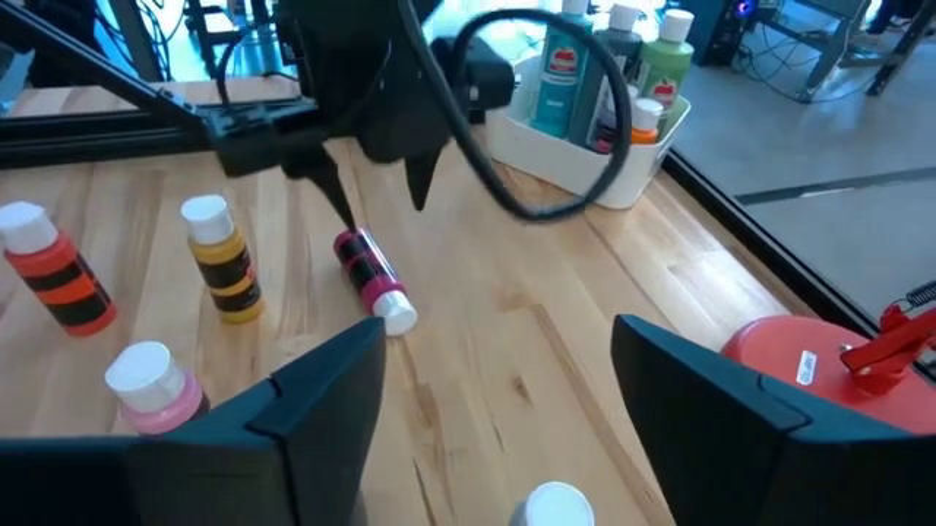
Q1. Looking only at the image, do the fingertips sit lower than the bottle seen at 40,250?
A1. Yes.

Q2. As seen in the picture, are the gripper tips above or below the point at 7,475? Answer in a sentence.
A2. The gripper tips appear above the point at 7,475 in the picture.

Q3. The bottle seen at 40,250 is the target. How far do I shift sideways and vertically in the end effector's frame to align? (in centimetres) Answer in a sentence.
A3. The in-plane displacement from the gripper axis to the bottle seen at 40,250 amounts to 27.4 cm left and 4.2 cm down.

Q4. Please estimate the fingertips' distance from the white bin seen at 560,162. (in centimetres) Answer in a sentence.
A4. The gap from the gripper tips to the white bin seen at 560,162 is around 40.9 cm.

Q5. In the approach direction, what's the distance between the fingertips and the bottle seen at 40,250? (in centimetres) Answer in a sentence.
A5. Projected onto the approach axis, the distance from the fingertips to the bottle seen at 40,250 comes to 17.8 cm.

